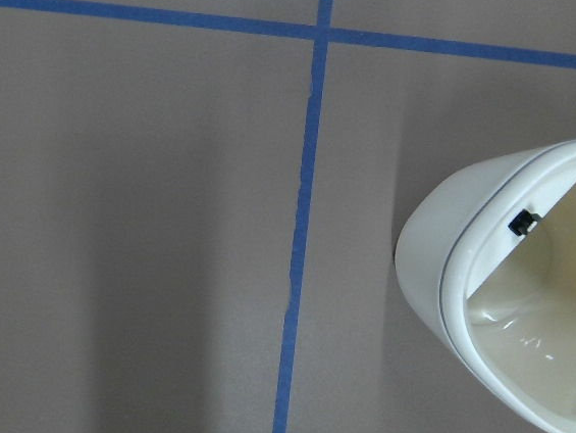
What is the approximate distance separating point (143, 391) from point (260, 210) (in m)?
0.163

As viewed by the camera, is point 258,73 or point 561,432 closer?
point 561,432

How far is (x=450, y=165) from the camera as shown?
1.149 feet

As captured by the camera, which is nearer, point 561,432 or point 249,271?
point 561,432

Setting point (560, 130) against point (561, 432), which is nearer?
point (561, 432)

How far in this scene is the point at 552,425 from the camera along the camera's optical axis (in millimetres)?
232

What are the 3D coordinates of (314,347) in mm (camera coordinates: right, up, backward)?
(20, -99, -358)

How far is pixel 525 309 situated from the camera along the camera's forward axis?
0.350 m

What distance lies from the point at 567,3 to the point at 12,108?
1.355 ft

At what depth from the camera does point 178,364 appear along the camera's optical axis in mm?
356

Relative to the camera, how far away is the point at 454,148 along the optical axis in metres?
0.349

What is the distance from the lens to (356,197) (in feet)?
1.150

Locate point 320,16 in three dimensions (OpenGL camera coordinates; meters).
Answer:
(0.024, 0.145, -0.341)

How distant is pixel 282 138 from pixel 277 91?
0.112 feet

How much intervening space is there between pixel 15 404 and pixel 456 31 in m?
0.430

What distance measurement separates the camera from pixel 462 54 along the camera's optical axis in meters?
0.345

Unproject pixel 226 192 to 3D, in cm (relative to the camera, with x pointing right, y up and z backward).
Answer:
(-4.5, 1.8, -34.8)

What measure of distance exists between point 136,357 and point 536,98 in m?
0.355

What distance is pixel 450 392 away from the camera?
0.361 metres

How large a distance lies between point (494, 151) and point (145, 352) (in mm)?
301

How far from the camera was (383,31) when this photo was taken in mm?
343
